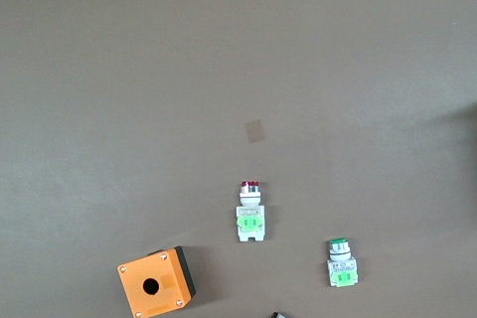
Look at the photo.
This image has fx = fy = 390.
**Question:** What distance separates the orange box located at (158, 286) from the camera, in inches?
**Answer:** That's 20.2in.

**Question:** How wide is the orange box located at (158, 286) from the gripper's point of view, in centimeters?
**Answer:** About 8.8cm, judging by the image.

